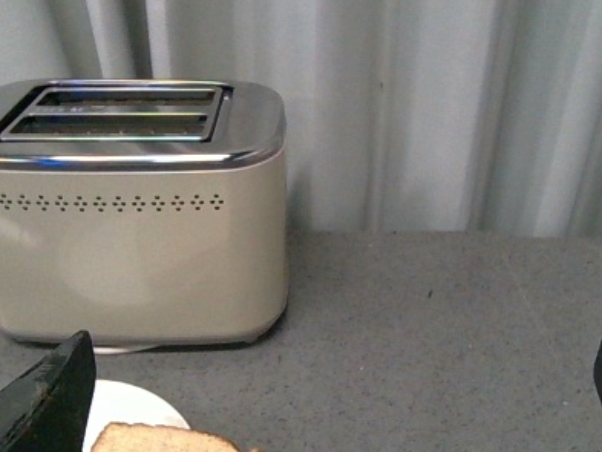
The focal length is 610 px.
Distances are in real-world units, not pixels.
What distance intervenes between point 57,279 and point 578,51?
498 mm

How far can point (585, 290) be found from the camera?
58.4cm

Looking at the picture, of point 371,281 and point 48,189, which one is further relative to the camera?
point 371,281

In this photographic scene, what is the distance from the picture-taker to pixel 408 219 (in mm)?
703

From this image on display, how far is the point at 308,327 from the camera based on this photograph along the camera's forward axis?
0.53 m

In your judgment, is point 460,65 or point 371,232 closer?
point 460,65

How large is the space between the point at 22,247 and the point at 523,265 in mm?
463

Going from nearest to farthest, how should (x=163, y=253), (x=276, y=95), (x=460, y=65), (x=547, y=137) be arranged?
(x=163, y=253)
(x=276, y=95)
(x=460, y=65)
(x=547, y=137)

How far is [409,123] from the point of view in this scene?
646 millimetres

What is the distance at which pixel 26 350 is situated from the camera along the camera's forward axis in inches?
19.84

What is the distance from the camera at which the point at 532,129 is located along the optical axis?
638mm

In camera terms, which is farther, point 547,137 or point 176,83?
point 547,137

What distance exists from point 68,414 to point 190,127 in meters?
0.37

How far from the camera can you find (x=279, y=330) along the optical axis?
0.53m

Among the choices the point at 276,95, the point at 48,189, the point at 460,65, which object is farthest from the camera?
the point at 460,65

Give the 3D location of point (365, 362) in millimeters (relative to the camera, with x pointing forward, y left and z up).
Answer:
(496, -52, -110)

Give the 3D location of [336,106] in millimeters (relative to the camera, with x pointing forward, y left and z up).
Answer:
(614, -35, 121)

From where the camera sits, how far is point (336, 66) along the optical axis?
592mm

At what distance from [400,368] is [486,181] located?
271 millimetres

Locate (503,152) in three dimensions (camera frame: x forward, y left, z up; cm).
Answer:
(65.8, -21.6, 7.9)

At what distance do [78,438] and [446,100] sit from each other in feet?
1.86

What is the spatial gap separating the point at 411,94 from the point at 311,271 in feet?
0.69

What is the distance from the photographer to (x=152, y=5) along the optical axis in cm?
55.1
